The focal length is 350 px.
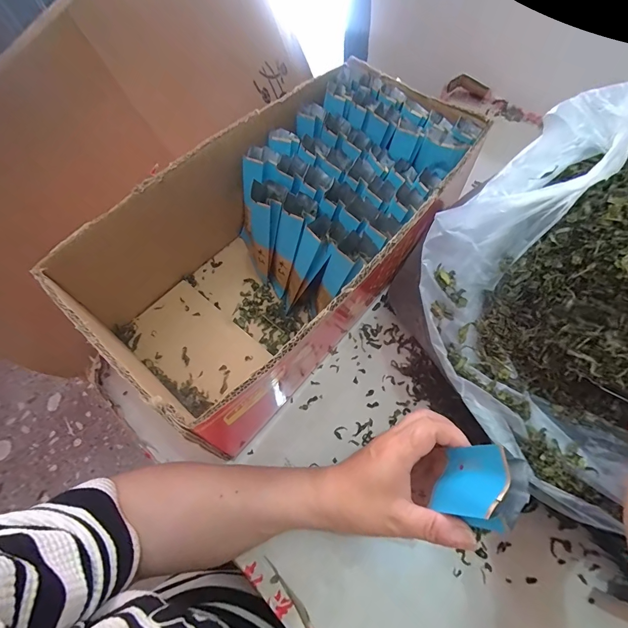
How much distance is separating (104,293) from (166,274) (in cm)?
8.9

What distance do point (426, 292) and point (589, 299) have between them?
12.7 cm

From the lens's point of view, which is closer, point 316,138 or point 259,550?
point 259,550

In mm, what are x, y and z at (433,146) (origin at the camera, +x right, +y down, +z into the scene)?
(132, -186, 394)

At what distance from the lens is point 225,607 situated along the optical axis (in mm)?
344

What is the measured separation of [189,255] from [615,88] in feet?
1.615

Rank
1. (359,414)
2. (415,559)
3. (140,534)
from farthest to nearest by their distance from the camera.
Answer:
(359,414) > (415,559) > (140,534)

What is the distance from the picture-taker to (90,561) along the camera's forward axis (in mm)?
235

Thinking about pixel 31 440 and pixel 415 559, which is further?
pixel 31 440

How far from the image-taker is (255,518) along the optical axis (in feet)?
0.926

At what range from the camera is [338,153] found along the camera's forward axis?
1.386ft

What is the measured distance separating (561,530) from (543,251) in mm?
252

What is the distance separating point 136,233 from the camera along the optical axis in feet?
1.339

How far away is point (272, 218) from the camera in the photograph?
1.217 ft

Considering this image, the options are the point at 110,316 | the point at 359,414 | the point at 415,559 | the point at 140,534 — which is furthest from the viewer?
the point at 110,316

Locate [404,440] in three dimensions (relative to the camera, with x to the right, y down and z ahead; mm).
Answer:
(69, 97, 272)

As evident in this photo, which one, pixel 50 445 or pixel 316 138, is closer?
pixel 316 138

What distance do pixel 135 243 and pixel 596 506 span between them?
49.2cm

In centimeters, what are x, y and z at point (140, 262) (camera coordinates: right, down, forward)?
(-22.1, -6.5, 45.2)

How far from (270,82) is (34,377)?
3.638 ft

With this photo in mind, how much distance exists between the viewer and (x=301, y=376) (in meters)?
0.403

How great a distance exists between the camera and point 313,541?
1.066 ft

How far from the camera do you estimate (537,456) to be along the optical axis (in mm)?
259
